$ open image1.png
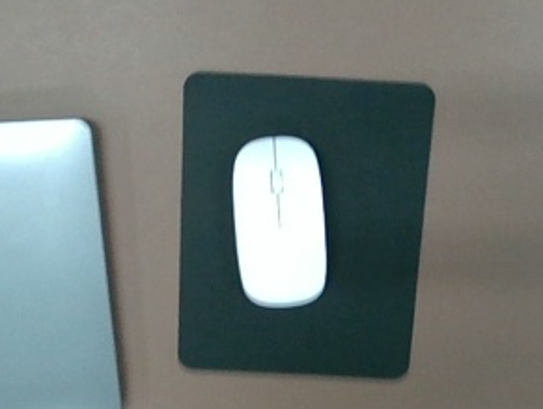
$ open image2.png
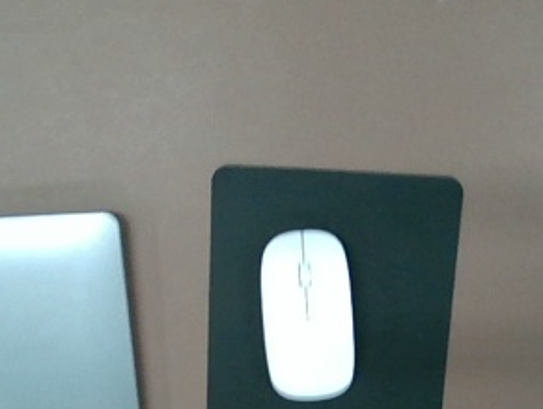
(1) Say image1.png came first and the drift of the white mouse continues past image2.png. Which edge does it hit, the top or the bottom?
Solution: the bottom
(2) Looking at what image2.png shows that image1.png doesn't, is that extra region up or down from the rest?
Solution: up
